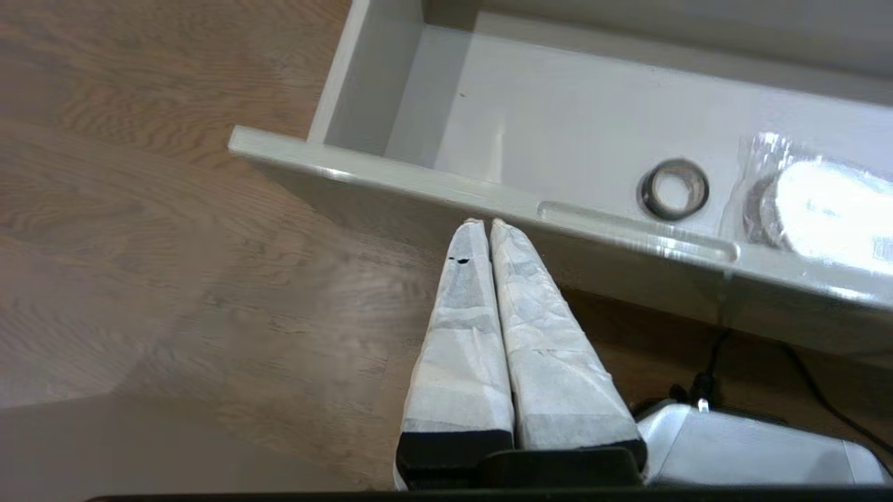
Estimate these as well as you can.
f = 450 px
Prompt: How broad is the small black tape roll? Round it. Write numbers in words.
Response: seven centimetres

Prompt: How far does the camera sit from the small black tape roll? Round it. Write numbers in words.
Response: forty-nine centimetres

